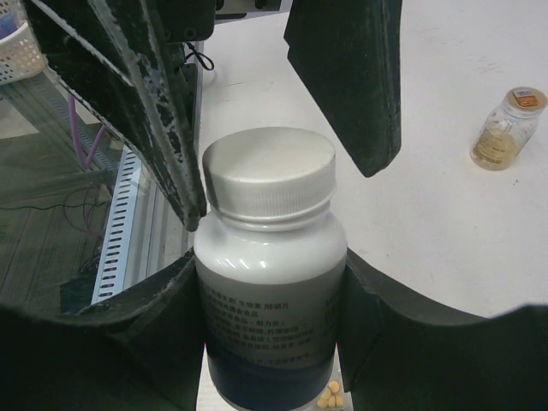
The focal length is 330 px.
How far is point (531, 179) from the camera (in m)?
0.410
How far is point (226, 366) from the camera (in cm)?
11.0
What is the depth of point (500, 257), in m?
0.363
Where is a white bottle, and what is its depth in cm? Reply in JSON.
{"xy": [266, 329], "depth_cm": 9.7}
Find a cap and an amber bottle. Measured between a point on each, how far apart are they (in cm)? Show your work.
Cap: pixel (268, 171), depth: about 8.6 cm
Amber bottle: pixel (505, 126), depth: about 37.8 cm
Gap in the image plane: about 27.9 cm
Depth gap = 37.8 - 8.6 = 29.2 cm
Straight-line distance = sqrt(gap in the image plane^2 + depth gap^2) = sqrt(27.9^2 + 29.2^2) = 40.4 cm
